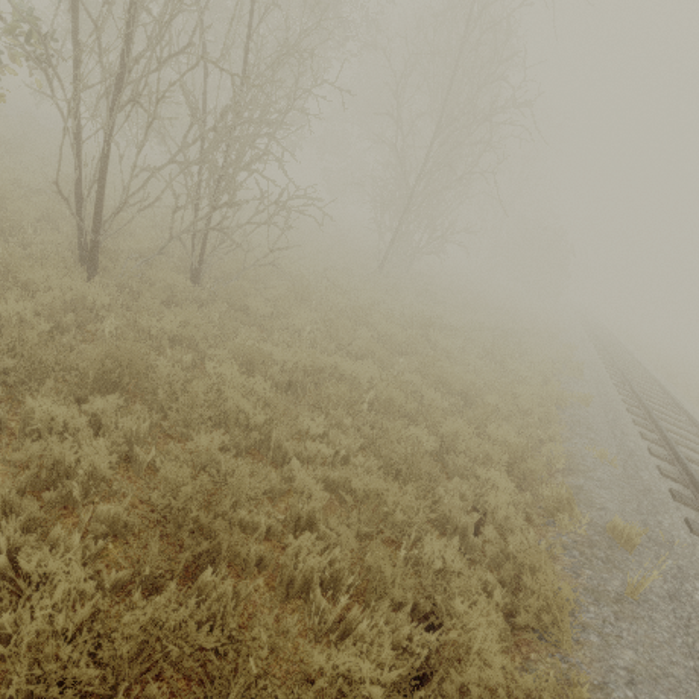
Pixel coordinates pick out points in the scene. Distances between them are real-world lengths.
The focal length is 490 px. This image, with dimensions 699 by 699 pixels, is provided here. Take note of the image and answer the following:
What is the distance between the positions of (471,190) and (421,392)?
102 feet

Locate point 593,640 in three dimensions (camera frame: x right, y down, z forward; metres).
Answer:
(2.02, 2.41, 3.77)

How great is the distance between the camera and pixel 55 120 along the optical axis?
88.7 feet

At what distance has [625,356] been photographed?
2272cm

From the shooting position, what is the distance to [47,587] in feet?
9.05

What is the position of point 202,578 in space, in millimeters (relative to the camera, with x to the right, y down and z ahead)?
(-998, 1575, 3250)

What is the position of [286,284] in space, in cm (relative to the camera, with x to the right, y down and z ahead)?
(-149, -150, 1194)

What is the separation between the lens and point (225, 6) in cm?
1779

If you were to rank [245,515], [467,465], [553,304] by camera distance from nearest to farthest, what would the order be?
[245,515] → [467,465] → [553,304]

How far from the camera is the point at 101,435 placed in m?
4.49

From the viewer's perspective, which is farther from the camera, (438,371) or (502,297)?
(502,297)

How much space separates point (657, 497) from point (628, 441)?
2.57 meters

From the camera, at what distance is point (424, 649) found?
3364mm

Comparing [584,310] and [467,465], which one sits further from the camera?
[584,310]

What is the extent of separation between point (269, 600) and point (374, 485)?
1.47 meters

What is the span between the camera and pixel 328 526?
4458 millimetres

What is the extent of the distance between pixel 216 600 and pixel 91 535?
3.12ft

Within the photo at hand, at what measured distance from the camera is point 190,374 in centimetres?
593

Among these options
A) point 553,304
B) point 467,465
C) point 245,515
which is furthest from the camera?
point 553,304

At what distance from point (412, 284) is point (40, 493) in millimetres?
16026

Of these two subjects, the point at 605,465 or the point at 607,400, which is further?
the point at 607,400

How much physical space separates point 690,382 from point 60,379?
29.4m
